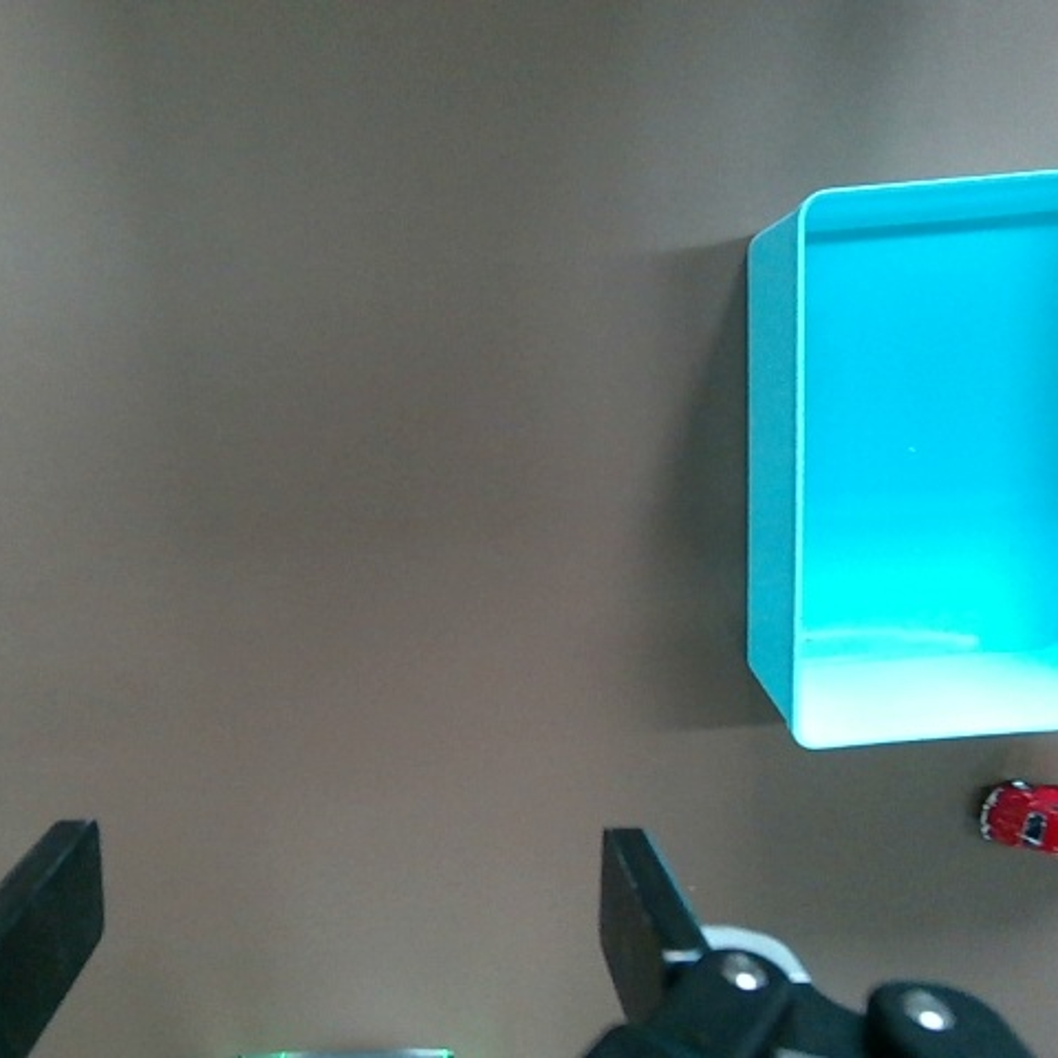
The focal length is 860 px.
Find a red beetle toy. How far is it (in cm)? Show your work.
Position in the image: (1050, 821)
Edges: (1045, 852), (1050, 786)
Apparent size = √((1050 − 1045)² + (852 − 786)²) = 66 px
True size ≈ 4.7 cm
Distance from the camera = focal length × true size ÷ apparent size = 860 × 4.7 ÷ 66 = 61.2 cm
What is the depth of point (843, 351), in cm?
56.0
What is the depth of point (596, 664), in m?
0.61
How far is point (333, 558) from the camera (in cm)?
59.2
